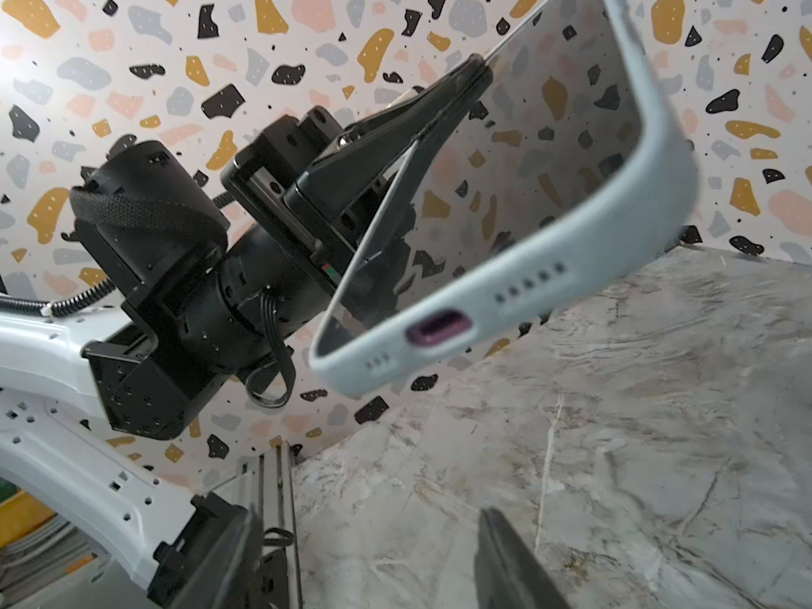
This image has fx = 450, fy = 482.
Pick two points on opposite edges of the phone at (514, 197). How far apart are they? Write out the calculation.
Actual size: about 6.9 cm
Edges: (310, 363), (656, 83)
Size in the image = sqrt((656 - 310)^2 + (363 - 83)^2) = 445 px
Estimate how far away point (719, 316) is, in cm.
56.4
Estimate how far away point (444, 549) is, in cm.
44.3
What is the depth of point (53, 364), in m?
0.297
